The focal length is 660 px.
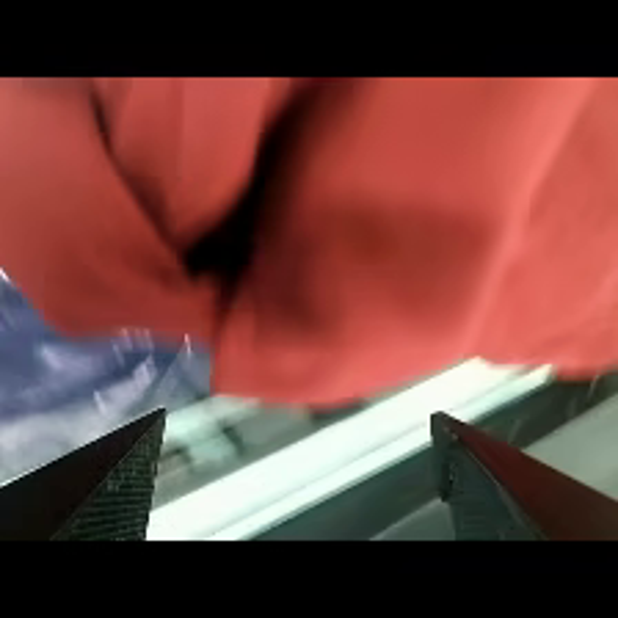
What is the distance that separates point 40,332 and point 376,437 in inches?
7.55

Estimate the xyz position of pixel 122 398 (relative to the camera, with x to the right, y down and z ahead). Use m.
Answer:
(-0.063, 0.030, 0.253)

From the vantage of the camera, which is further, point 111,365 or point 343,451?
point 343,451

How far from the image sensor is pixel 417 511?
40.8cm

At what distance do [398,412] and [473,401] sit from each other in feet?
0.196

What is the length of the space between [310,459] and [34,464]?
0.136 meters

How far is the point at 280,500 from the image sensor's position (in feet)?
1.090

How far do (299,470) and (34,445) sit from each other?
0.135m

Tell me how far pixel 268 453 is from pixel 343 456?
0.162ft

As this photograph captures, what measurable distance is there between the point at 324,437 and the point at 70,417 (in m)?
0.131

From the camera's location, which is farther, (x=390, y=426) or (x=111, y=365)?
(x=390, y=426)

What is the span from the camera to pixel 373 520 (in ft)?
1.264

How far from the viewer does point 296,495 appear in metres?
0.337

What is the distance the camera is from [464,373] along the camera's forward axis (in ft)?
1.207

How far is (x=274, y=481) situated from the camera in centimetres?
32.3

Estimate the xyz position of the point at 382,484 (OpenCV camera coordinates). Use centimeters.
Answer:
(5.3, 9.3, 37.4)

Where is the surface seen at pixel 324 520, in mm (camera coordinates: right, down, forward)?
(19, 109, 360)

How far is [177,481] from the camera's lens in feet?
0.946

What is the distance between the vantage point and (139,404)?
25.8cm

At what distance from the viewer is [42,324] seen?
222mm
